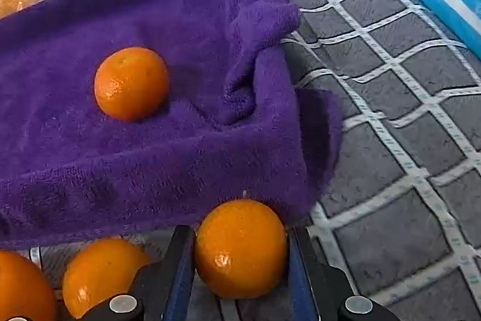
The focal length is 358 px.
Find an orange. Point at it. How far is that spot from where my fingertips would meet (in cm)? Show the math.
Where the fingertips would meet: at (243, 244), depth ≈ 12.9 cm
Orange: at (241, 248), depth ≈ 10.4 cm
Forward = object depth - fingertip depth = 10.4 - 12.9 = -2.5 cm
Right of the fingertips ≈ -0.1 cm
Down from the fingertips ≈ -0.6 cm
Total distance = √(forward² + right² + down²) = √((-2.5)² + (-0.1)² + (-0.6)²) = 2.6 cm
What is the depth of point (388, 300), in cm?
10.6
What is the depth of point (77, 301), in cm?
10.3
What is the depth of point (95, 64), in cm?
22.5
